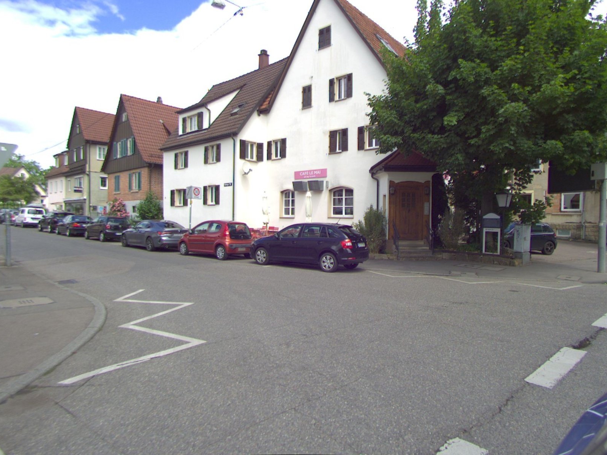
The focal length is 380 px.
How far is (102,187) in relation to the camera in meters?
38.6

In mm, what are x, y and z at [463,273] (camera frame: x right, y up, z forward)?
(4804, -1331, 11430)

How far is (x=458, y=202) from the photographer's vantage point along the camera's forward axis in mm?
15811

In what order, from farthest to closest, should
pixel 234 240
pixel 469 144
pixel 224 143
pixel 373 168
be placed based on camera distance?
pixel 224 143, pixel 373 168, pixel 234 240, pixel 469 144

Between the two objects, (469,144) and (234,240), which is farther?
(234,240)

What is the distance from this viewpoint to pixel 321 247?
452 inches

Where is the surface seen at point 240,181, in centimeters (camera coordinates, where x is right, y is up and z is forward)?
(-353, 247, 2095)

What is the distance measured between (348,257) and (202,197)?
14374 mm

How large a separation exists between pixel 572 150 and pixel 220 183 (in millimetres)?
16651

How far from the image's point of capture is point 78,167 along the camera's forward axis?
37373 mm

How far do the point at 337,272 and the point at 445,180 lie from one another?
817 centimetres

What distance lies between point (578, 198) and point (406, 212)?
26759mm

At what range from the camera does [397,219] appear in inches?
620

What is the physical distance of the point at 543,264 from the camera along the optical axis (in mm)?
12958

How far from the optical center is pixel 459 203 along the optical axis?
17.3m

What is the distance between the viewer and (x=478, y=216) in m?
16.0

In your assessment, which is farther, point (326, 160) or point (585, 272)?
point (326, 160)

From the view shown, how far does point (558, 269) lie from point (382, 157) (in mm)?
7798

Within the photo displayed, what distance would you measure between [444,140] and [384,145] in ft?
9.46

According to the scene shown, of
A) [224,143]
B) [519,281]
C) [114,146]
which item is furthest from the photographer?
[114,146]

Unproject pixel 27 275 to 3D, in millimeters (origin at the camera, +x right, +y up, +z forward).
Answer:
(-7201, -1196, 9714)

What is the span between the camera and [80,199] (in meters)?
37.9
